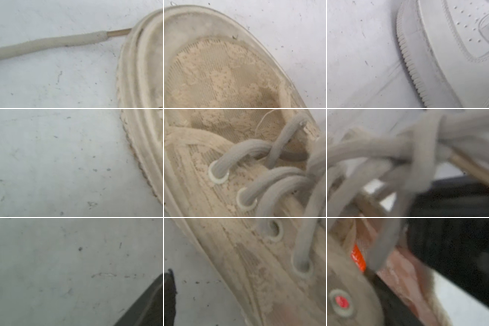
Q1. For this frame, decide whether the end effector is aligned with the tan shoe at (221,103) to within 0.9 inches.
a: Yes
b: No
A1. b

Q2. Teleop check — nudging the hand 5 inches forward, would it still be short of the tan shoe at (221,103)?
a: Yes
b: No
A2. b

